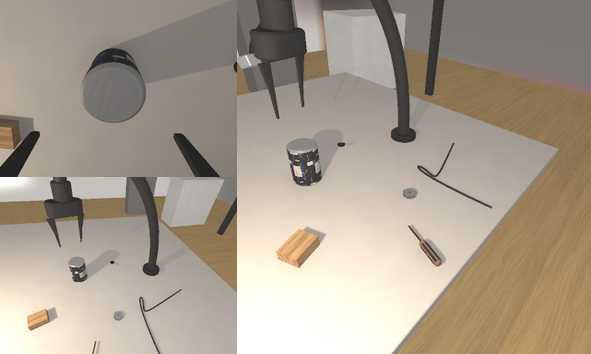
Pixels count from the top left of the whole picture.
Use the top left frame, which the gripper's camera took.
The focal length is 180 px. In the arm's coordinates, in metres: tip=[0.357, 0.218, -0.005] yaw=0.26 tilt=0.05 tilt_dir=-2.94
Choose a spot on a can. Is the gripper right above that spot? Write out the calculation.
Can: pixel (113, 87)
Where the gripper would land: (110, 87)
Gap right in the image ≈ 0.004 m
Gap up in the image ≈ -0.001 m
Image right, in the arm's axes = (cos(yaw), sin(yaw)) = (cos(0.26), sin(0.26)) = (0.966, 0.257)
Image up, in the arm's axes = (-sin(yaw), cos(yaw)) = (-0.257, 0.966)
Move = gap right * image right + gap up * image up = 0.004 * (0.966, 0.257) + (-0.001) * (-0.257, 0.966) = (0.004, 0.000) m
Goal = tip + move = (0.357, 0.218) + (0.004, 0.000) = (0.361, 0.218) m
Distance to move = sqrt(0.004^2 + 0.000^2) = 0.004 m
Lined up (within 0.02 m)? 0.004 < 0.02, so yes
